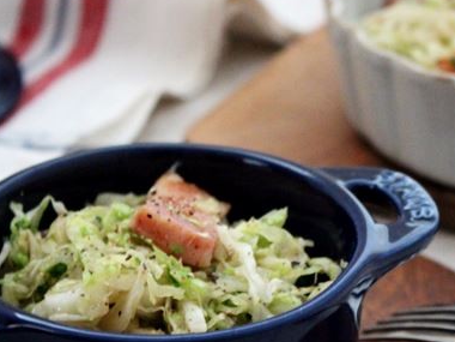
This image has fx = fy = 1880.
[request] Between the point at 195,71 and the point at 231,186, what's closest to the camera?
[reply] Going with the point at 231,186.
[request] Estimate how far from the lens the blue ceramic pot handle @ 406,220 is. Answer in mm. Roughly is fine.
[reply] It's about 530mm away.
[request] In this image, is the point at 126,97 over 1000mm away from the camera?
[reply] no
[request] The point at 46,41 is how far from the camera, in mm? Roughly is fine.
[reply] Around 790mm.
